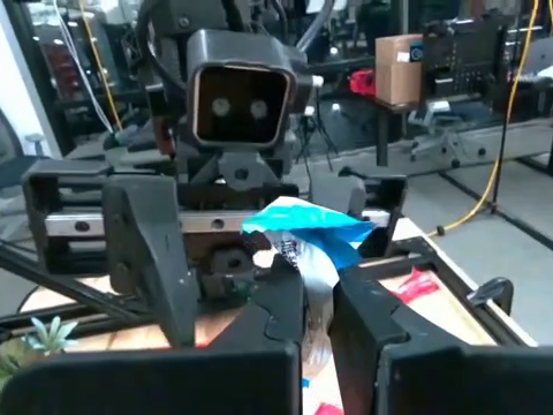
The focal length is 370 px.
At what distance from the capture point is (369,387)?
0.065 metres

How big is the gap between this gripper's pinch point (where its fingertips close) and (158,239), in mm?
67

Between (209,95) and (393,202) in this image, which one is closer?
(209,95)

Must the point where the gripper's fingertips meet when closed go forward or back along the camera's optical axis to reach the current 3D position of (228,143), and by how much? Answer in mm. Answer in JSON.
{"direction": "forward", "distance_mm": 81}

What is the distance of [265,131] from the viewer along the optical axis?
0.191m

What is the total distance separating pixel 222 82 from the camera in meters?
0.168

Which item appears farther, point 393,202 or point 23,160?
point 23,160

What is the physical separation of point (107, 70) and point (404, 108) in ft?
8.262

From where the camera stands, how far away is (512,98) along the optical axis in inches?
83.29

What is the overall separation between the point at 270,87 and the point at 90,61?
3.623 metres

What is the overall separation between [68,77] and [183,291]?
3.771 metres

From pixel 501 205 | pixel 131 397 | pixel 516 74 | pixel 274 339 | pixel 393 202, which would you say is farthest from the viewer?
pixel 501 205

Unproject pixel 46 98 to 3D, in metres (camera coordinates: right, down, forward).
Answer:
(-1.962, -0.930, 3.228)

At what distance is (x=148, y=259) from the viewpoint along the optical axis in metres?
0.142

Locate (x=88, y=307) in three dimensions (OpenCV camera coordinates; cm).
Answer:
(-31.3, 16.6, 62.7)

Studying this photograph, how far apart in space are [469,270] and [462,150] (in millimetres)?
1799

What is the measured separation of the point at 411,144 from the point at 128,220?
3720 millimetres

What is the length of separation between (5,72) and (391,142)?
3.369 meters

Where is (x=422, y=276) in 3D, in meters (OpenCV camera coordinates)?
(0.242, 0.114, 0.612)

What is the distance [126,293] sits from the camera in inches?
6.61

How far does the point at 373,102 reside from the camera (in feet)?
7.831

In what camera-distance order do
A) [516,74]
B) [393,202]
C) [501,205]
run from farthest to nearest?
[501,205], [516,74], [393,202]

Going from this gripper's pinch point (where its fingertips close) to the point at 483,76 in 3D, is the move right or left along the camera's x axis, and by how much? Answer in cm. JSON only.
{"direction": "right", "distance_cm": 114.8}

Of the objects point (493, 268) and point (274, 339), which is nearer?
point (274, 339)

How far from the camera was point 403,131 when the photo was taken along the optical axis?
3.616m

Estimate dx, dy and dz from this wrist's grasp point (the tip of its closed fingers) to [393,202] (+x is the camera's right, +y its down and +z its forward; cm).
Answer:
(5.1, -2.1, 9.6)

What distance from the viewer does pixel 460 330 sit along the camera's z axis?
50.5cm
